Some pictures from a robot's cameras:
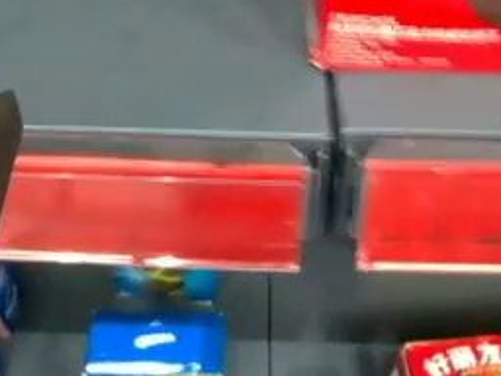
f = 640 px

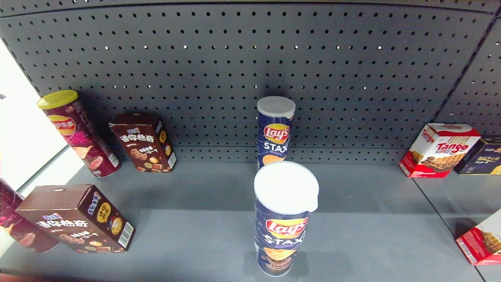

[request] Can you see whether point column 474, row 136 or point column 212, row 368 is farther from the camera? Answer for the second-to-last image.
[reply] Point column 212, row 368.
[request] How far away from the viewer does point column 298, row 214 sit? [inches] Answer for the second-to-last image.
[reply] 8.7 inches.
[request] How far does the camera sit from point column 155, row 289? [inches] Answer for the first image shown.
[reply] 23.4 inches.
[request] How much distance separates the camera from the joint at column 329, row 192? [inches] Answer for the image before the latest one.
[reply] 9.0 inches.
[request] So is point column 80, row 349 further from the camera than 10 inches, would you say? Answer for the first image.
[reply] Yep.
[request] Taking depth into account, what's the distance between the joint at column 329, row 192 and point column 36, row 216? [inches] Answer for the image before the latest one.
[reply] 4.1 inches.
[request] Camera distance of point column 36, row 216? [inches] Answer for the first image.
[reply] 8.7 inches.
